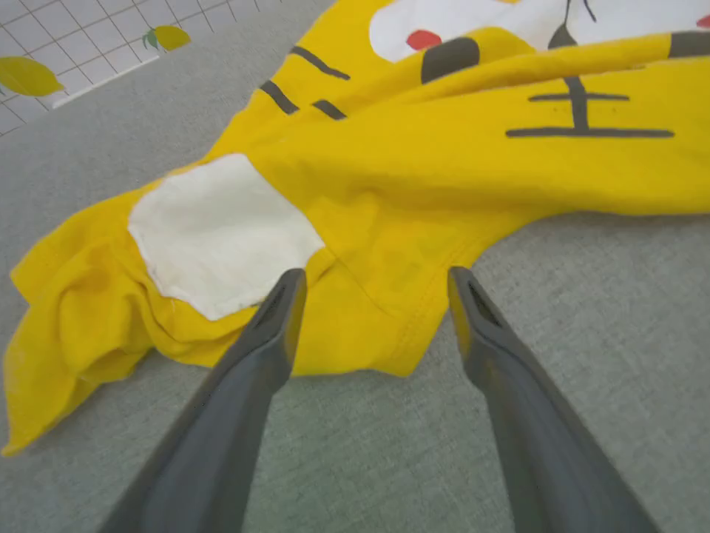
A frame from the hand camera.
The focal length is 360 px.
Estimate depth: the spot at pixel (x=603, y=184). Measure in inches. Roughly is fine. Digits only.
5
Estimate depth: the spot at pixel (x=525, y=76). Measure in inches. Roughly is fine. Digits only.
6
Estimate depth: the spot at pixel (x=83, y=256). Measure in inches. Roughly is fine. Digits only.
5
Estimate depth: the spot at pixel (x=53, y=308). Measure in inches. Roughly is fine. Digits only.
5
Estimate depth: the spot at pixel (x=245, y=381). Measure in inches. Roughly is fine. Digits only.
3
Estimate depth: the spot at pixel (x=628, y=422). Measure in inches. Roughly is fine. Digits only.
5
